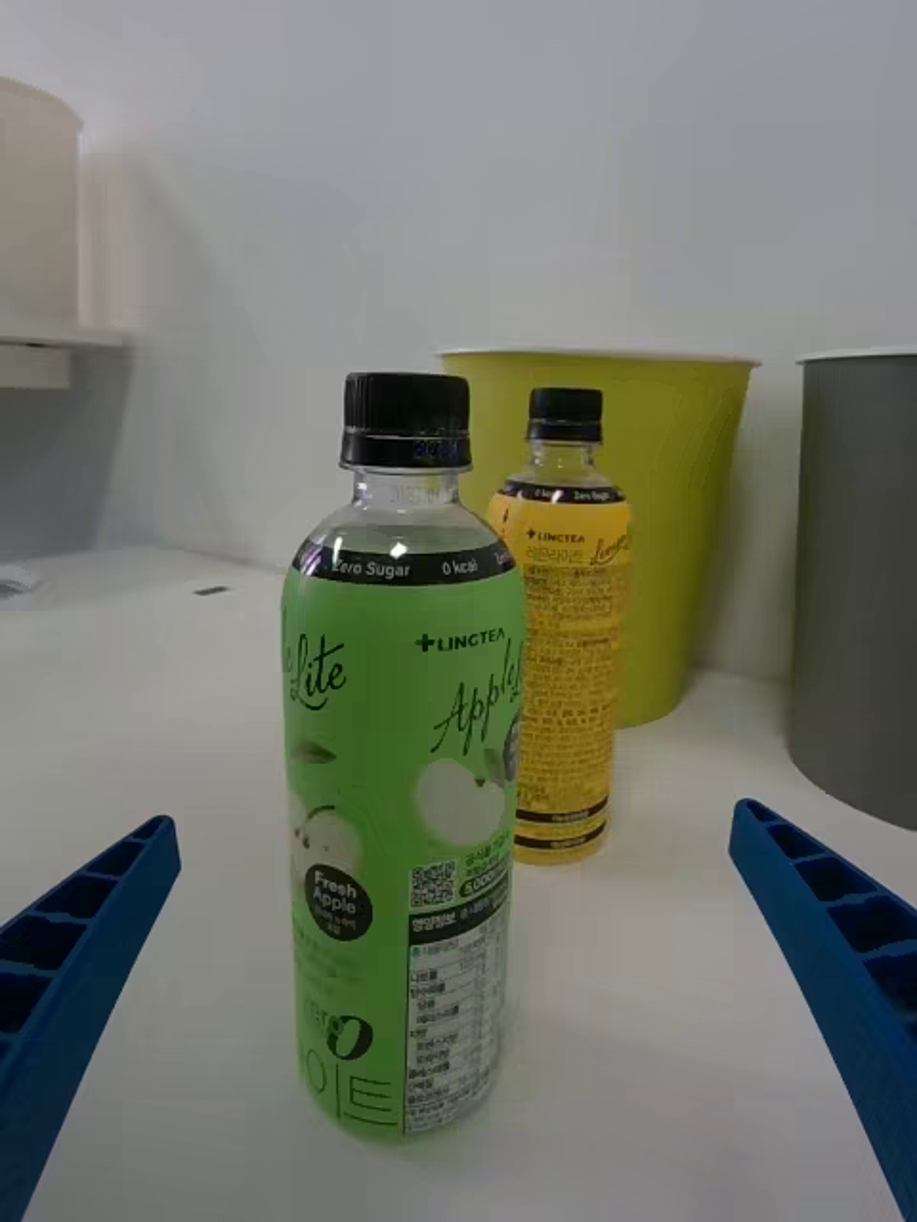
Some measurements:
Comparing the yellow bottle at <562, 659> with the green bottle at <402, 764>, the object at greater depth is the yellow bottle.
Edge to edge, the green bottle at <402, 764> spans 6 centimetres.
